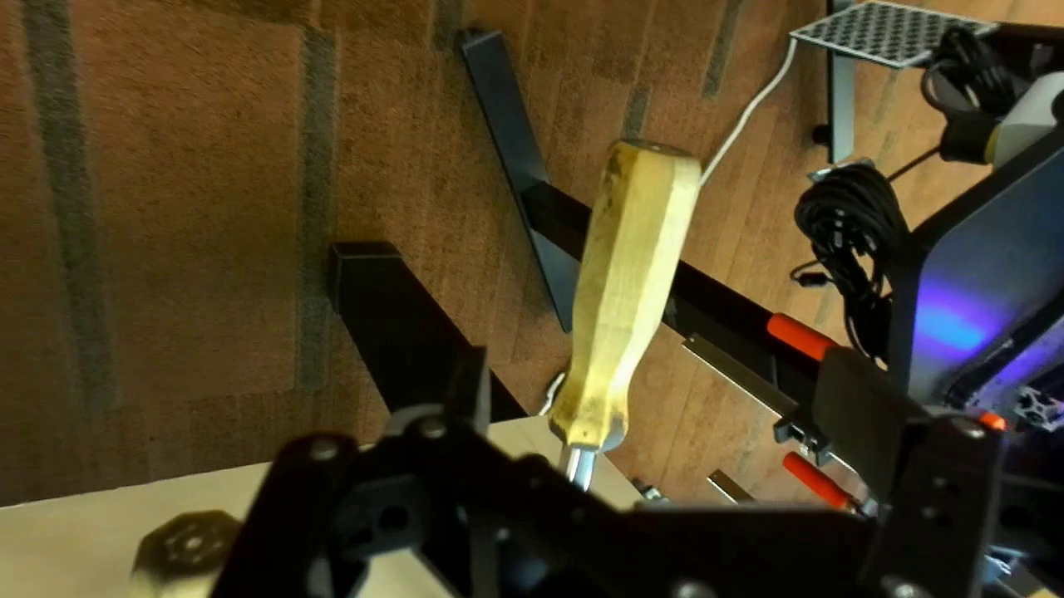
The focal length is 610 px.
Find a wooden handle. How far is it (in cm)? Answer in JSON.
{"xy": [648, 188], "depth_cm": 20.4}
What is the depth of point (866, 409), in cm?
13.6
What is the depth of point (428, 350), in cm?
78.9
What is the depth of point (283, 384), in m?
1.111
